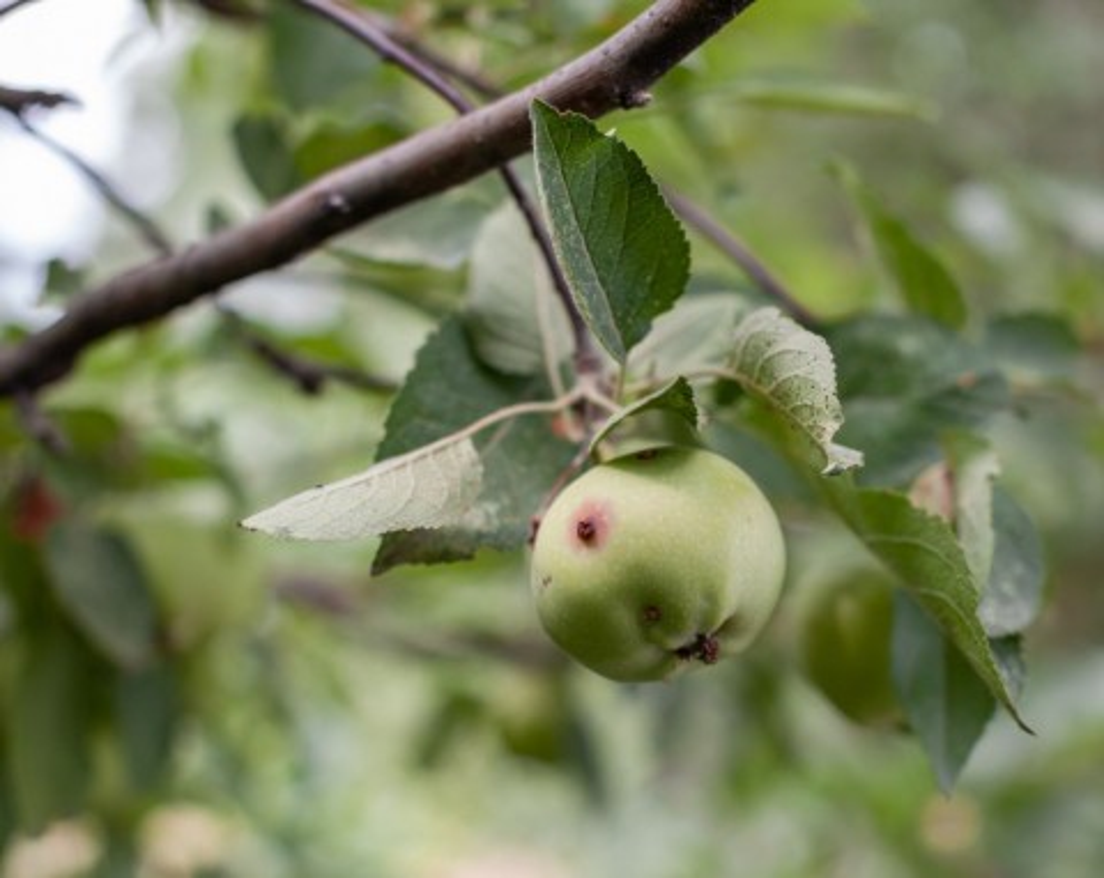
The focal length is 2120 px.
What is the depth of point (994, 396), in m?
0.543
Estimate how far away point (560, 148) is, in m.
0.420
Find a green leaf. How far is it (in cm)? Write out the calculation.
Pixel: (608, 228)
Opposite edges: (546, 104), (647, 332)
Span in the image = √((647 − 546)² + (332 − 104)²) = 249 px
Physical span ≈ 5.2 cm
Depth = focal length × physical span / span in the image = 2120 × 5.2 / 249 = 44.3 cm
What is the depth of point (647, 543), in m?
0.428
